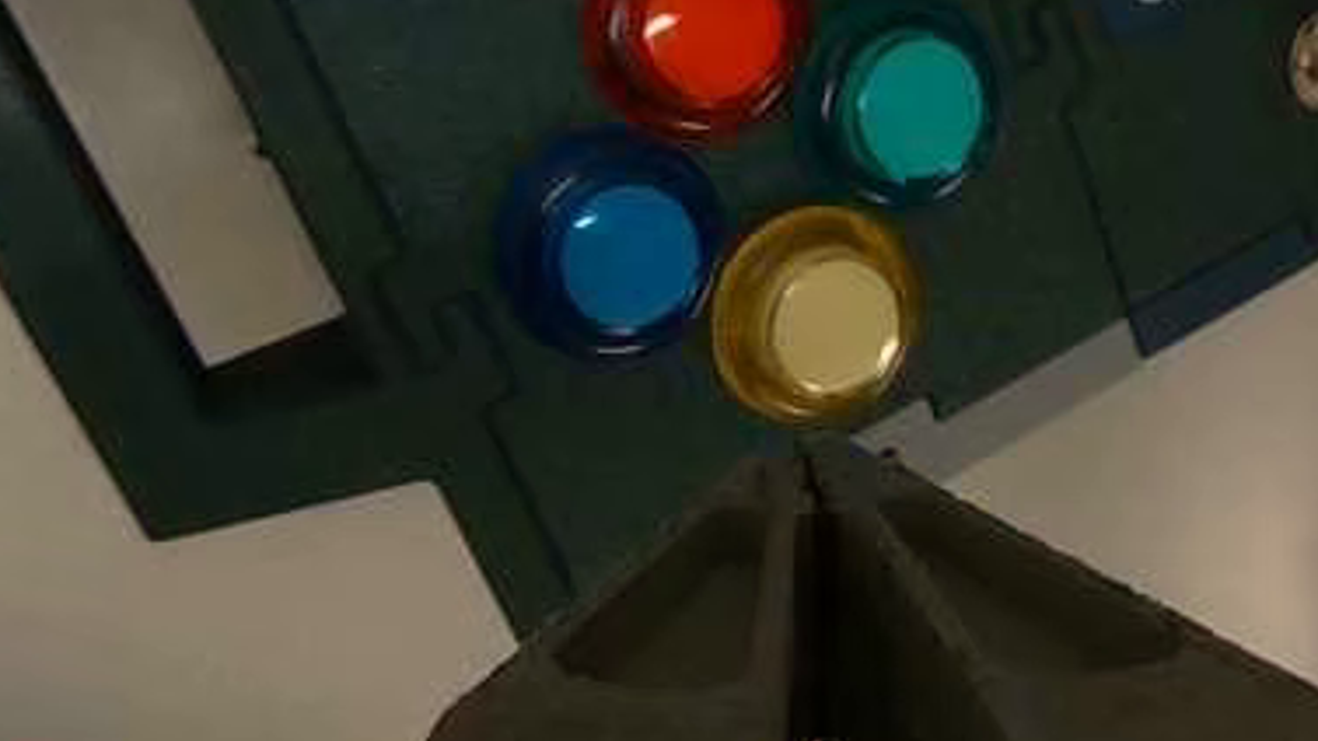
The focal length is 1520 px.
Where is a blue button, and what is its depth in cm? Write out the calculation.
Position in the image: (631, 235)
Edge pixels: (629, 186), (629, 333)
Size in the image = 333 - 186 = 147 px
Physical size ≈ 2.0 cm
Distance = focal length · physical size / size in the image = 1520 · 2.0 / 147 = 20.7 cm
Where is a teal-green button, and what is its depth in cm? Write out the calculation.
Position in the image: (910, 85)
Edge pixels: (915, 33), (915, 186)
Size in the image = 186 - 33 = 153 px
Physical size ≈ 2.2 cm
Distance = focal length · physical size / size in the image = 1520 · 2.2 / 153 = 21.9 cm
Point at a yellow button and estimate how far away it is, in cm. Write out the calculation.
Position in the image: (816, 284)
Edge pixels: (714, 314), (917, 314)
Size in the image = 917 - 714 = 203 px
Physical size ≈ 2.9 cm
Distance = focal length · physical size / size in the image = 1520 · 2.9 / 203 = 21.7 cm
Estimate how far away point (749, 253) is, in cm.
21.7
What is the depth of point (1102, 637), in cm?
9.2
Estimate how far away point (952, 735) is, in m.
0.088
